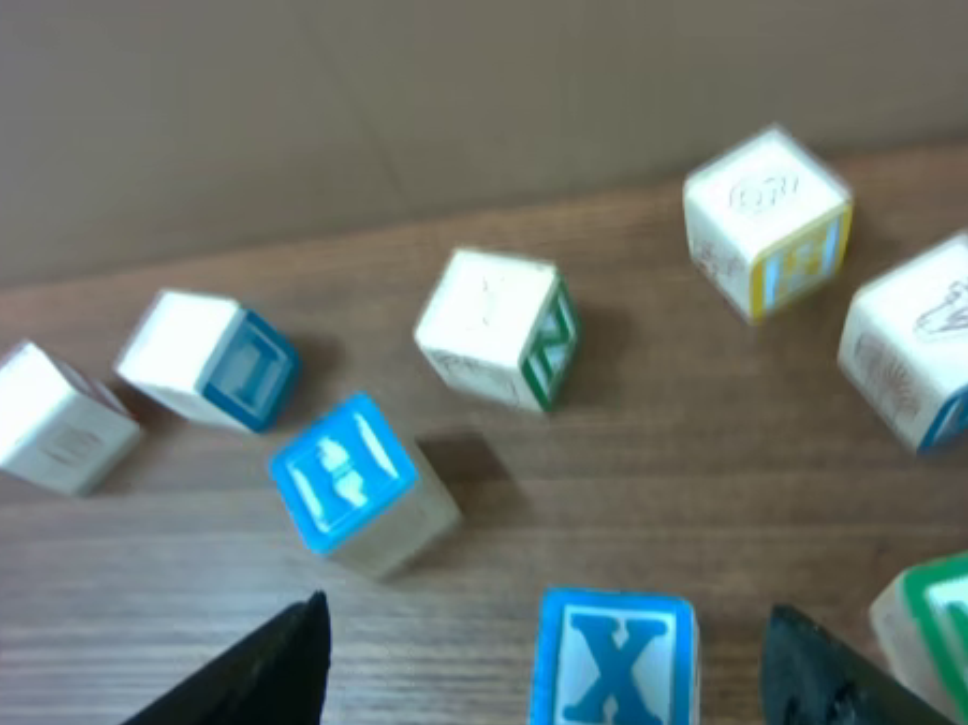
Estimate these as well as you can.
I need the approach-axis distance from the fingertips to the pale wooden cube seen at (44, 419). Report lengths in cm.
10.6cm.
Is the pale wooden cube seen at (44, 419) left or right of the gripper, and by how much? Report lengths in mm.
147mm left.
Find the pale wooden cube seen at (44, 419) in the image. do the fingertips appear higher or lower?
Lower.
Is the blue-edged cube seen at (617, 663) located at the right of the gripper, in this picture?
Yes.
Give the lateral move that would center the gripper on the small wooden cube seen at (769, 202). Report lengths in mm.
55mm right.
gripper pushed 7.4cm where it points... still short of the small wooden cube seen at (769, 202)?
Yes.
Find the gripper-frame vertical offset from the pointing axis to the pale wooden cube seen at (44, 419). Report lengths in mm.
22mm down.
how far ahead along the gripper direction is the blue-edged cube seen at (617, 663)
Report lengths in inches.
1.0in.
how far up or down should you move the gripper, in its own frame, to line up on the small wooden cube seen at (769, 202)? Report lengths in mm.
40mm up.
